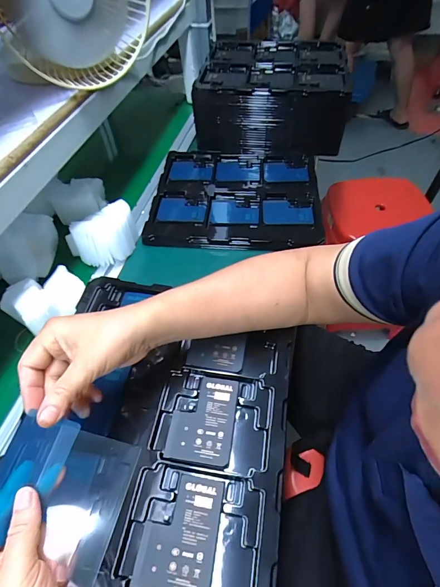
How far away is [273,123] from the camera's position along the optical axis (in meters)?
0.672

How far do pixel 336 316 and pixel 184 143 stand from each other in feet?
1.948

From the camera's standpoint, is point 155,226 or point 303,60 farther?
point 303,60

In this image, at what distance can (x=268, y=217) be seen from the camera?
0.595m

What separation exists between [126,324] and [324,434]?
1.215ft

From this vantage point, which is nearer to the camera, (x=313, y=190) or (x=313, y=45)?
(x=313, y=190)

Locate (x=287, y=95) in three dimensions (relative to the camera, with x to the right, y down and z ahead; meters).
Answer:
(0.128, -0.379, 0.627)

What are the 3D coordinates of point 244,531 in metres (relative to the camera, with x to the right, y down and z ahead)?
(0.022, 0.213, 0.294)

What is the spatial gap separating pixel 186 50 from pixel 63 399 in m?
0.870

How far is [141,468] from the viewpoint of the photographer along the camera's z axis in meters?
0.323

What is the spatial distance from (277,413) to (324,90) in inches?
23.16

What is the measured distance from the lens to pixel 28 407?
0.915 feet

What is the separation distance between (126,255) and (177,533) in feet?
1.329

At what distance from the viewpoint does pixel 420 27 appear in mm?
1358

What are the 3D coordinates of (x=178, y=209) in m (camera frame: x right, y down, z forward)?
(-0.079, -0.159, 0.621)

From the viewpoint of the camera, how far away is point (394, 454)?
0.859 feet

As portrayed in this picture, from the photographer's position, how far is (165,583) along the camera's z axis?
0.275 metres

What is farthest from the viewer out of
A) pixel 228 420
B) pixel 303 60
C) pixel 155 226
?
pixel 303 60

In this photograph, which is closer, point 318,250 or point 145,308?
point 145,308

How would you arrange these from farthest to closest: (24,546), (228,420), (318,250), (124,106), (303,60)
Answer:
(124,106) → (303,60) → (318,250) → (228,420) → (24,546)

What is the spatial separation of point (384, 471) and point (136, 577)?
227mm

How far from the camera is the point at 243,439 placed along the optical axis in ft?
1.131

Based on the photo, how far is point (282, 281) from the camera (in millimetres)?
366
